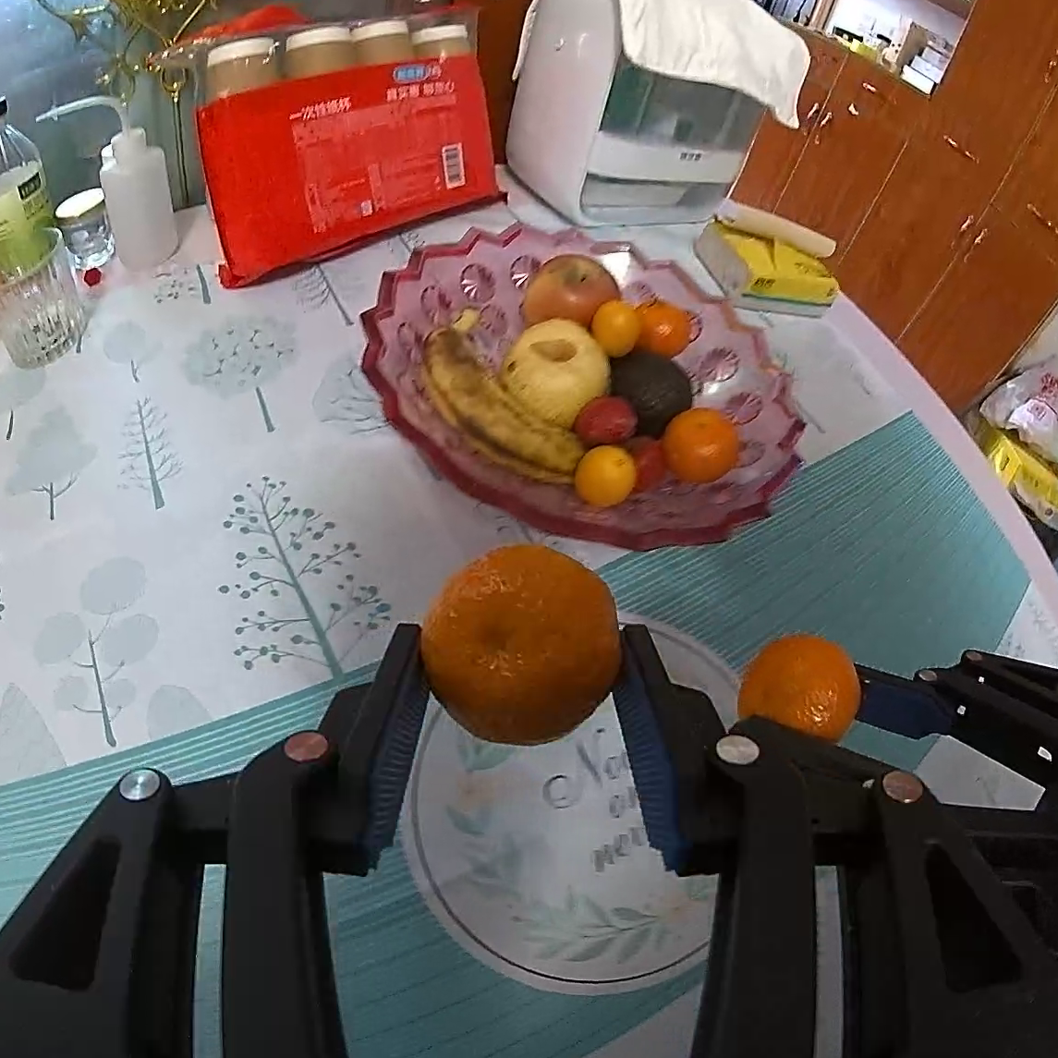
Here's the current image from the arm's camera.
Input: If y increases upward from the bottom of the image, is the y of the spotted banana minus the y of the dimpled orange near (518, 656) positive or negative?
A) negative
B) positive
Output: B) positive
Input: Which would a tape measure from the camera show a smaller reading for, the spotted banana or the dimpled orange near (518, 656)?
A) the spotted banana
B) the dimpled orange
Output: B) the dimpled orange
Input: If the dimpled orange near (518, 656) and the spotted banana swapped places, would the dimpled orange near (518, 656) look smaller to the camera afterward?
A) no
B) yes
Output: B) yes
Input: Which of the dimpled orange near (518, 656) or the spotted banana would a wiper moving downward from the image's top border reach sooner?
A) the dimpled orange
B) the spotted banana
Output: B) the spotted banana
